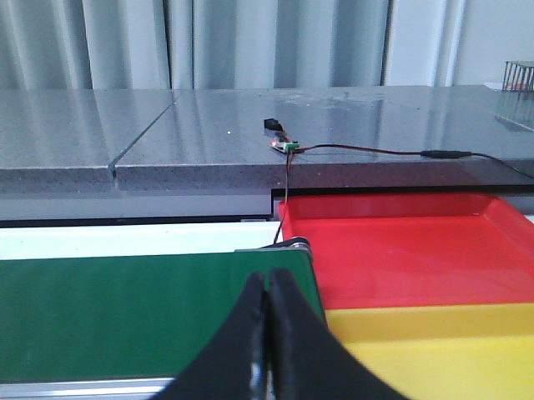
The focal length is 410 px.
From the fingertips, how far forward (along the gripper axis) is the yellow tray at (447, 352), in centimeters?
It's 20.8 cm.
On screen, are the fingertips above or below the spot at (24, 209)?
In the 2D image, the fingertips are below the spot at (24, 209).
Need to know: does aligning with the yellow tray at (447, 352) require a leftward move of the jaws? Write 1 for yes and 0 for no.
0
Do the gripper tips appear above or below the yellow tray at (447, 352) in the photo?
In the photo, the gripper tips are above the yellow tray at (447, 352).
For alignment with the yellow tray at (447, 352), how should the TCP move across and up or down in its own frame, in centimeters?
Shift 16.4 cm right and 20.2 cm down.
